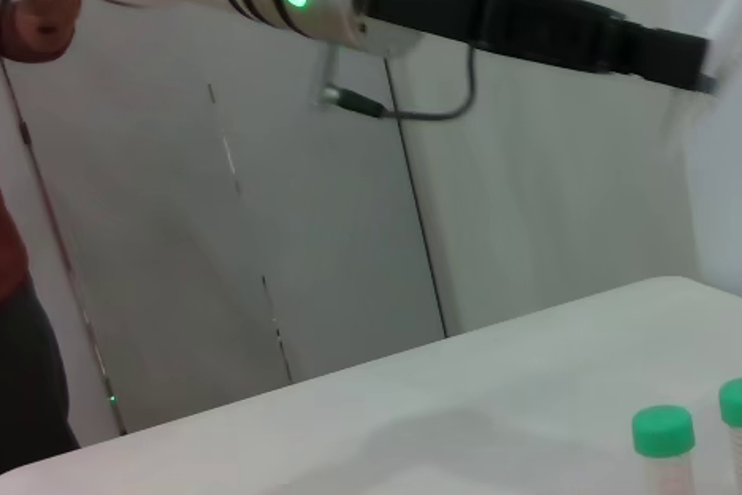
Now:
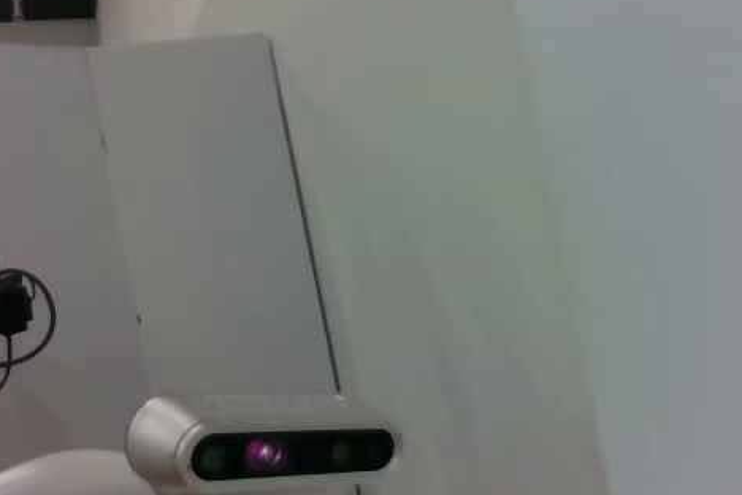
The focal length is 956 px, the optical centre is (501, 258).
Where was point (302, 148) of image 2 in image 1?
out of view
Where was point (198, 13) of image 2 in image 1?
out of view
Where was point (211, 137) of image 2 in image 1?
out of view
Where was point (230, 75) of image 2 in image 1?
out of view
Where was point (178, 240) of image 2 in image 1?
out of view
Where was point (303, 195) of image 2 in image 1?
out of view
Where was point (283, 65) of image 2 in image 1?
out of view
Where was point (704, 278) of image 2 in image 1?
out of view
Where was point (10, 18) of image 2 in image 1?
out of view
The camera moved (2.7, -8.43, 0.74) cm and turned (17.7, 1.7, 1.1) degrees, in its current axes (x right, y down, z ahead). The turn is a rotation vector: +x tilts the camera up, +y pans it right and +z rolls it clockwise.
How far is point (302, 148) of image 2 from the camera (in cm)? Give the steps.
In image 1: out of view, so can't triangulate
Depth ≈ 172.3 cm
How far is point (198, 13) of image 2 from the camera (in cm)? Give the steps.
In image 1: out of view, so can't triangulate
Depth ≈ 228.1 cm
